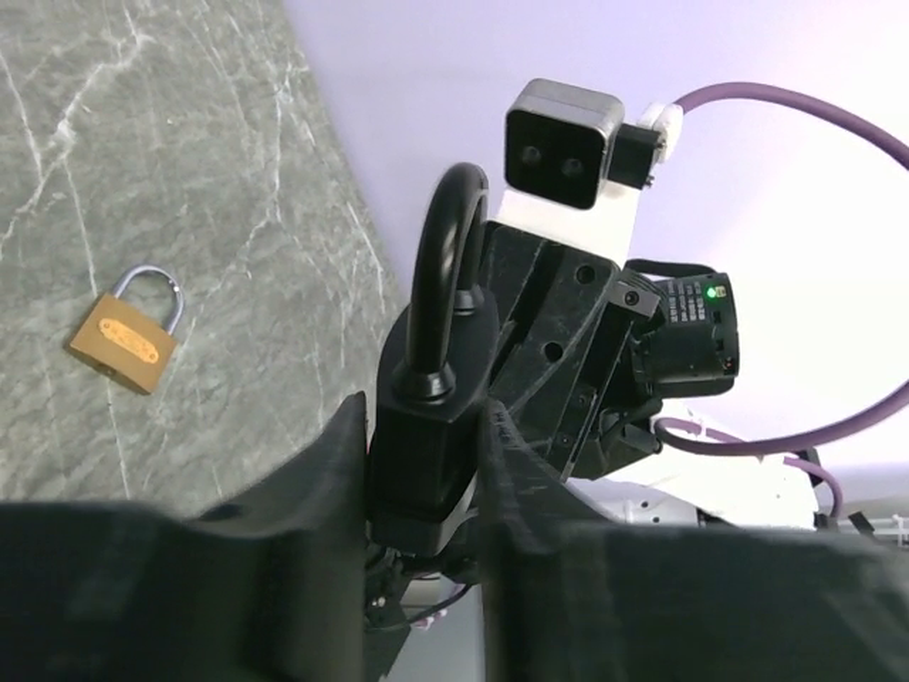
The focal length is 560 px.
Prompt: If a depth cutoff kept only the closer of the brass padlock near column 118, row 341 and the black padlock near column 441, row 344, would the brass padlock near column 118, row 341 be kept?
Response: No

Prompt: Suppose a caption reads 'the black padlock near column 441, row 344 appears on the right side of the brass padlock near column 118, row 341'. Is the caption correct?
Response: Yes

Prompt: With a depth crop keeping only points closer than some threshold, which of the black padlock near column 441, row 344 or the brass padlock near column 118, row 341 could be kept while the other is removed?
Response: The black padlock

